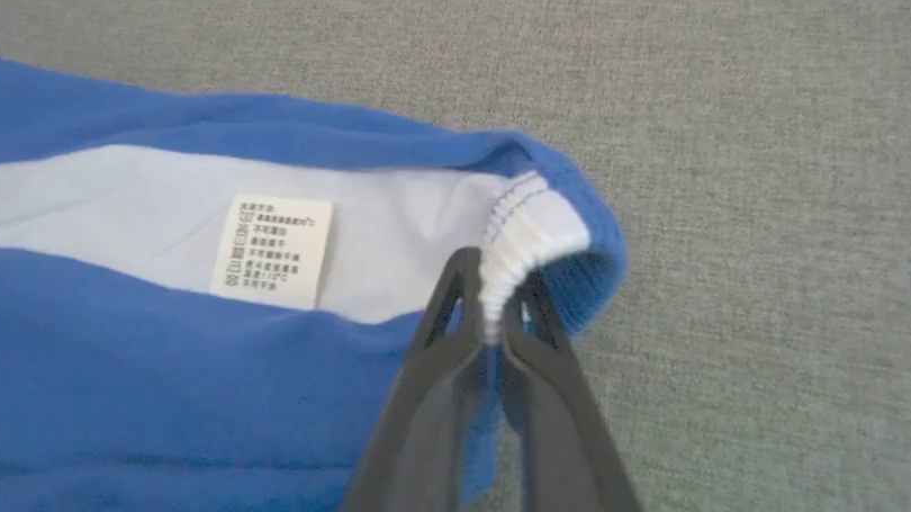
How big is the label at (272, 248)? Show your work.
Real span ≈ 2.7 cm
Opposite edges: (262, 302), (283, 196)
Span in pixels = √((283 - 262)² + (302 - 196)²) = 108 px
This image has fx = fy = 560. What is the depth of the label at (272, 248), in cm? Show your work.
Distance from the camera = focal length × real span / span in pixels = 560 × 2.7 / 108 = 14.0 cm
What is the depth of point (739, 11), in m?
0.149
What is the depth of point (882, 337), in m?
0.113
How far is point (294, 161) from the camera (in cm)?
14.5
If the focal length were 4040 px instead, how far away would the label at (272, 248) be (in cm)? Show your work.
Distance from the camera = focal length × real span / span in pixels = 4040 × 2.7 / 108 = 101.0 cm
